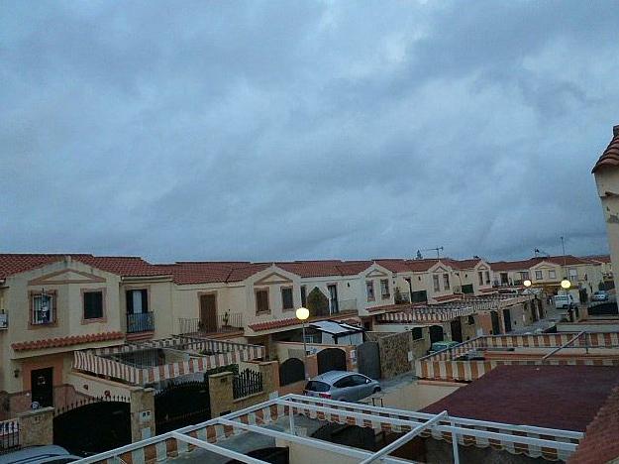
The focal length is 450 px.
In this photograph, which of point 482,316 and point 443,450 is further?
point 482,316

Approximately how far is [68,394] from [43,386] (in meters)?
1.15

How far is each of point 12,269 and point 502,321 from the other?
36180 mm

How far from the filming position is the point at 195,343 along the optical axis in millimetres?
24047

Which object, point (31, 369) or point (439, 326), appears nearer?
point (31, 369)

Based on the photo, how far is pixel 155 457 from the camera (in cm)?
773

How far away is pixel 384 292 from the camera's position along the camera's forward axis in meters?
39.5

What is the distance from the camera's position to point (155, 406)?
15.6 meters

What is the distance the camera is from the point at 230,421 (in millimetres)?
8219

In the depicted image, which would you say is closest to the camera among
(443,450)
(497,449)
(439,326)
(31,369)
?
(497,449)

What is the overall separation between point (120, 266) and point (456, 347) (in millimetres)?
18750

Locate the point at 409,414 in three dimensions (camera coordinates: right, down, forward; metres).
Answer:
(1.71, 3.11, 7.62)

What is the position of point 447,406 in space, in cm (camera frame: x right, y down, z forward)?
(293, 370, 953)

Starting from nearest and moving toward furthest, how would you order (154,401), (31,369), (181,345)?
(154,401), (31,369), (181,345)

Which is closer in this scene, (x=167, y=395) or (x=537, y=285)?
(x=167, y=395)

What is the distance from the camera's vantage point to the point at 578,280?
232 feet

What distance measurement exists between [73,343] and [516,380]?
732 inches

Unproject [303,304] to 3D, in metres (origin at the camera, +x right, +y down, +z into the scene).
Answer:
(-0.45, 5.54, 34.03)

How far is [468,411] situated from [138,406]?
1093 cm

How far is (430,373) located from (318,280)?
66.8 ft

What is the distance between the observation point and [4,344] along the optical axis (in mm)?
19406

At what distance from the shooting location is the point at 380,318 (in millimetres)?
38031

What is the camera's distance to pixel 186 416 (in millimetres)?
16188
